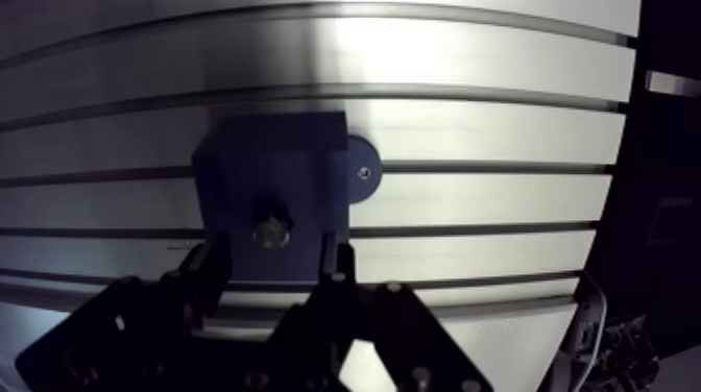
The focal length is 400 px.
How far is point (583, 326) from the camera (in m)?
0.325
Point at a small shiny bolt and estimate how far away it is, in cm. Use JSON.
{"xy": [271, 233], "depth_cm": 18.6}
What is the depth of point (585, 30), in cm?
21.8
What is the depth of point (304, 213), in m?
0.193
